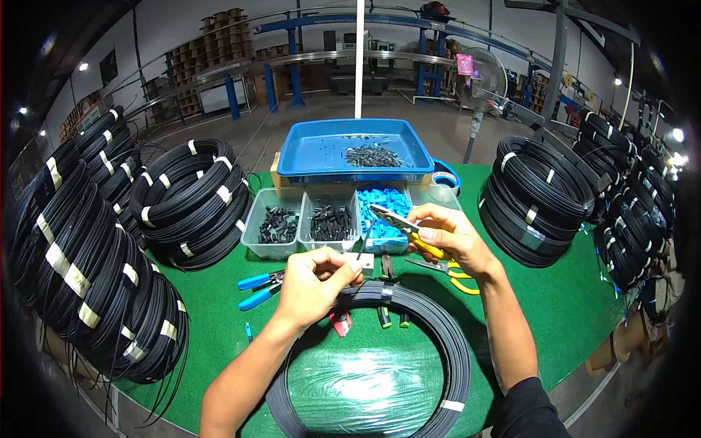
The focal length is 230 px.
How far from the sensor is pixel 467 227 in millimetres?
256

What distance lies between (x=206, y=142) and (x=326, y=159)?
33.0 centimetres

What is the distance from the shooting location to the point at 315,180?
58.3 cm

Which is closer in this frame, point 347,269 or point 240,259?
point 347,269

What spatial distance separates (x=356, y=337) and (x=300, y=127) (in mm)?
572

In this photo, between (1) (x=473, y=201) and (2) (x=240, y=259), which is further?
(1) (x=473, y=201)

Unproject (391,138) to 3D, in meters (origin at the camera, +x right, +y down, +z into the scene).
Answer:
(0.129, -0.245, 0.631)

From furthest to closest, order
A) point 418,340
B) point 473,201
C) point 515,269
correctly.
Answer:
point 473,201
point 515,269
point 418,340

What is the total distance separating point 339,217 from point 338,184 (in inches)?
3.10

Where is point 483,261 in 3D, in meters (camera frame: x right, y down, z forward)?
(0.167, 0.049, 0.238)

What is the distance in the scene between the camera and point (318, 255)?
268mm

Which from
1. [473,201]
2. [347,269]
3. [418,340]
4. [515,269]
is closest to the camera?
[347,269]

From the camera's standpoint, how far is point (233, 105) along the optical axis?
304.1 cm

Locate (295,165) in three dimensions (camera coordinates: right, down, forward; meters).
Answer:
(-0.129, -0.137, 0.531)

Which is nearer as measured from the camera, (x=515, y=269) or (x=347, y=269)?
(x=347, y=269)

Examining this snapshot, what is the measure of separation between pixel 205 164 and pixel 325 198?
0.372 meters

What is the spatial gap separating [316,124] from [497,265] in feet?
1.971

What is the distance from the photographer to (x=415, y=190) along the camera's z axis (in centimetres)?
62.0

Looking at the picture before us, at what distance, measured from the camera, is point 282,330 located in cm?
22.4

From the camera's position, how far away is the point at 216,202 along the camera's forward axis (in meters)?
0.402

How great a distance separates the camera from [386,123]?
641 millimetres

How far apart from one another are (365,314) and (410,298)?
9.0 centimetres

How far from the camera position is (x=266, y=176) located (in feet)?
2.191
